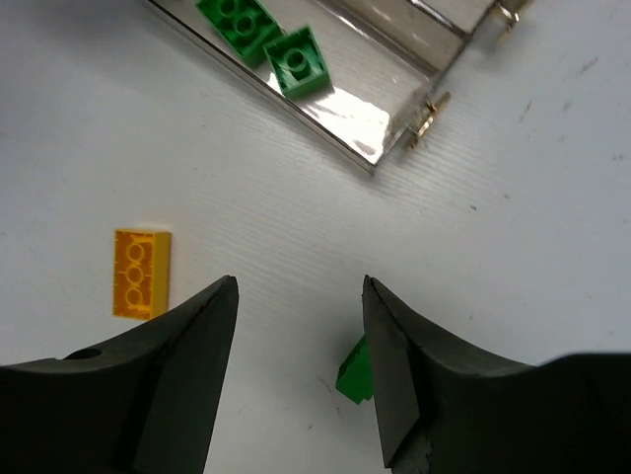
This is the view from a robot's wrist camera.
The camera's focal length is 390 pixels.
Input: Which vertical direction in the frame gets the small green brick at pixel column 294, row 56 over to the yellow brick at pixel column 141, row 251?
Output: Down.
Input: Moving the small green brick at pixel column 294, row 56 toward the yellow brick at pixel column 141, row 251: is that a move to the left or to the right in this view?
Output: Left.
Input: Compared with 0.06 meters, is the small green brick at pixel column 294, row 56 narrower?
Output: Yes.
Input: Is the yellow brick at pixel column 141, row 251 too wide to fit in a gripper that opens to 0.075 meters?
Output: No.
